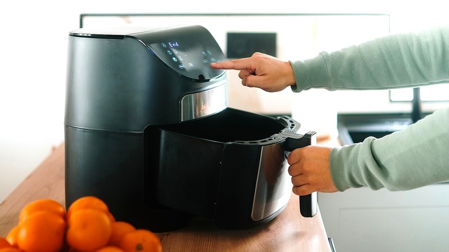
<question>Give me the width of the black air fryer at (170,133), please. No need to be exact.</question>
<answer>1 foot</answer>
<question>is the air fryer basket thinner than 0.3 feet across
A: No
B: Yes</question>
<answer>A</answer>
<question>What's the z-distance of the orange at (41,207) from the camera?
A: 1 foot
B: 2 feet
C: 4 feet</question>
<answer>C</answer>
